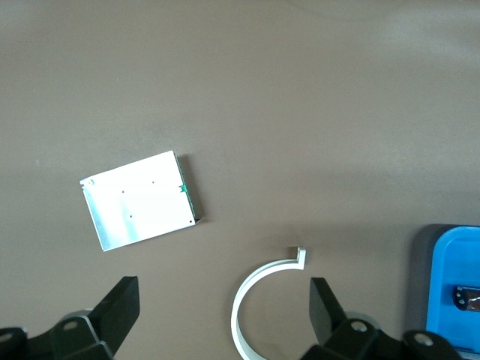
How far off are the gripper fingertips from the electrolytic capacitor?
Around 36.8 centimeters to the electrolytic capacitor.
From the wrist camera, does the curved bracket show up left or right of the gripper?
The answer is right.
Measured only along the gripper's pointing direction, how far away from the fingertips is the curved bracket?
21.0 centimeters from the fingertips.
